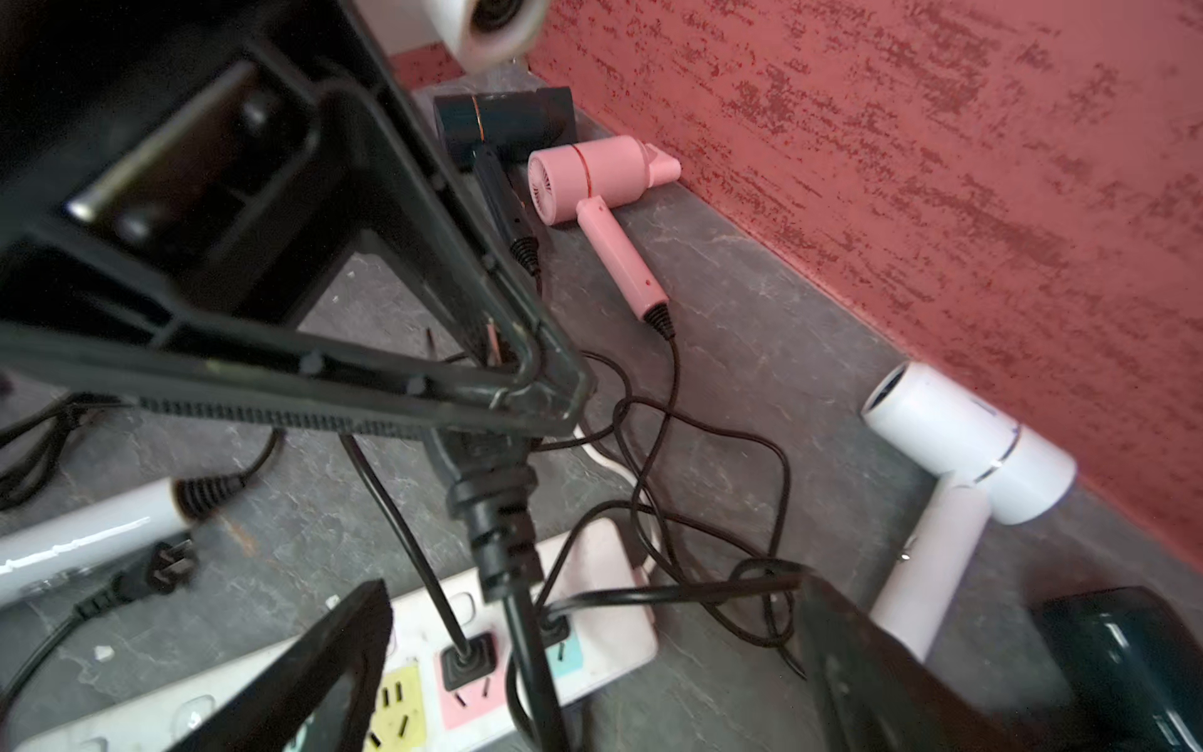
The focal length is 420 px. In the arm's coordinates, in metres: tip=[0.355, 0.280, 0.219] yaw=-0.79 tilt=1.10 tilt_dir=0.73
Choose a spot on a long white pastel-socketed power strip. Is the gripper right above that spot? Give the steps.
Long white pastel-socketed power strip: at (616, 642)
Spot straight below the gripper: (566, 661)
Error right in the picture: about 0.029 m
Error up in the picture: about 0.009 m
Picture right, in the arm's axes = (cos(yaw), sin(yaw)) = (cos(-0.79), sin(-0.79)) = (0.704, -0.710)
Picture up, in the arm's axes = (-sin(yaw), cos(yaw)) = (0.710, 0.704)
Move = error right * picture right + error up * picture up = 0.029 * (0.704, -0.710) + 0.009 * (0.710, 0.704) = (0.027, -0.014) m
Goal = tip + move = (0.355, 0.280) + (0.027, -0.014) = (0.382, 0.266) m
Length of the move = sqrt(0.027^2 + (-0.014)^2) = 0.030 m
Lined up (within 0.02 m)? 0.030 >= 0.02, so no
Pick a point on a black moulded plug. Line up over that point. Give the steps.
Black moulded plug: at (494, 521)
Spot straight below the gripper: (566, 661)
Error right in the picture: about -0.021 m
Error up in the picture: about 0.008 m
Picture right, in the arm's axes = (cos(yaw), sin(yaw)) = (cos(-0.79), sin(-0.79)) = (0.704, -0.710)
Picture up, in the arm's axes = (-sin(yaw), cos(yaw)) = (0.710, 0.704)
Move = error right * picture right + error up * picture up = -0.021 * (0.704, -0.710) + 0.008 * (0.710, 0.704) = (-0.009, 0.021) m
Goal = tip + move = (0.355, 0.280) + (-0.009, 0.021) = (0.346, 0.301) m
Length of the move = sqrt((-0.009)^2 + 0.021^2) = 0.023 m
Already lined up (within 0.02 m)? 0.023 >= 0.02, so no
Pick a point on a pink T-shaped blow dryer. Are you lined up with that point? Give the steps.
Pink T-shaped blow dryer: at (599, 171)
Spot straight below the gripper: (566, 661)
Error right in the picture: about 0.013 m
Error up in the picture: about 0.380 m
Picture right, in the arm's axes = (cos(yaw), sin(yaw)) = (cos(-0.79), sin(-0.79)) = (0.704, -0.710)
Picture up, in the arm's axes = (-sin(yaw), cos(yaw)) = (0.710, 0.704)
Move = error right * picture right + error up * picture up = 0.013 * (0.704, -0.710) + 0.380 * (0.710, 0.704) = (0.279, 0.258) m
Goal = tip + move = (0.355, 0.280) + (0.279, 0.258) = (0.634, 0.538) m
Length of the move = sqrt(0.279^2 + 0.258^2) = 0.380 m
Lined up (within 0.02 m)? 0.380 >= 0.02, so no
